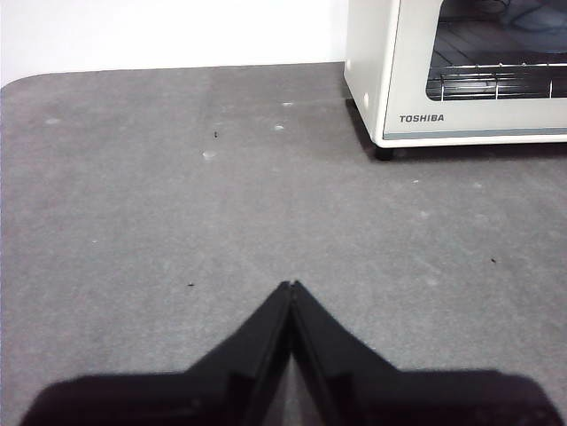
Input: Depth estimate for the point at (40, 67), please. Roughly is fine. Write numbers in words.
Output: twenty-six inches
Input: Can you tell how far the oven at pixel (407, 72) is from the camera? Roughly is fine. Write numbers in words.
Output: fourteen inches
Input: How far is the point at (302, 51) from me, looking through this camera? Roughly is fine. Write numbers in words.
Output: twenty-seven inches
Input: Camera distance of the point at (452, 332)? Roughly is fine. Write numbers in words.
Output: ten inches
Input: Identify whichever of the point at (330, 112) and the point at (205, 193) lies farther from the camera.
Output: the point at (330, 112)
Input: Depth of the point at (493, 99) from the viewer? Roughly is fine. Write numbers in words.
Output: fourteen inches
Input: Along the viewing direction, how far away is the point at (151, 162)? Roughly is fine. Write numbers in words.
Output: sixteen inches
